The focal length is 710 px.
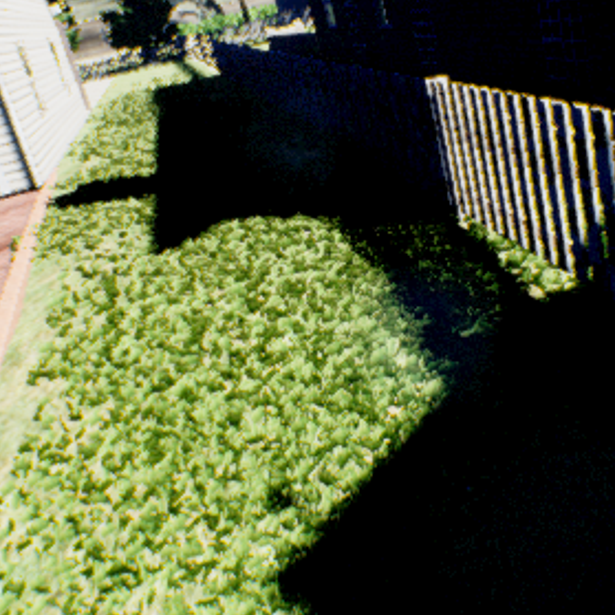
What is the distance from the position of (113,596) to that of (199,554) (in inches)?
17.6

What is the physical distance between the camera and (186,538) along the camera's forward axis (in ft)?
13.1

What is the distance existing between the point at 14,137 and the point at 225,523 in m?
10.8

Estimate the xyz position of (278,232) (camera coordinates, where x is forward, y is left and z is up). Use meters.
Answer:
(7.37, 0.28, 0.82)

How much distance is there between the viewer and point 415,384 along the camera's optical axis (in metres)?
4.55

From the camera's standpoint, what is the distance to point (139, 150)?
13422mm

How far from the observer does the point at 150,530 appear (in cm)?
416

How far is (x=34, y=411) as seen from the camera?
5.62 metres

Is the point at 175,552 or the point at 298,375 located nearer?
the point at 175,552

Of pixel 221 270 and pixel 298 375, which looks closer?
pixel 298 375

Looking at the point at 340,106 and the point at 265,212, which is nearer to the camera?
the point at 265,212

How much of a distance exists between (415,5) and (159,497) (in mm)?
12055

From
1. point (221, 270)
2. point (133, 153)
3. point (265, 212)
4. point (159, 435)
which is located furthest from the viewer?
point (133, 153)

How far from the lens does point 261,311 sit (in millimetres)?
5920

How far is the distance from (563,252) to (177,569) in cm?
310

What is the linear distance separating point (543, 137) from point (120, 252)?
219 inches

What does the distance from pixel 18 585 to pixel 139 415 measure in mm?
1318

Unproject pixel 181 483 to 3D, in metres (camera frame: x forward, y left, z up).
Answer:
(4.35, 0.72, -1.00)

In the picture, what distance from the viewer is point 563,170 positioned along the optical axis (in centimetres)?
438

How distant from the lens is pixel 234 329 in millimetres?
5881

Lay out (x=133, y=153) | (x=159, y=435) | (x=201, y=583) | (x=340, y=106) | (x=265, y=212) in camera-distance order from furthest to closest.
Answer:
(x=133, y=153), (x=340, y=106), (x=265, y=212), (x=159, y=435), (x=201, y=583)

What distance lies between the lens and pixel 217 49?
80.5 ft

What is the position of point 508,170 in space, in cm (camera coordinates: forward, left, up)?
(515, -152, 105)
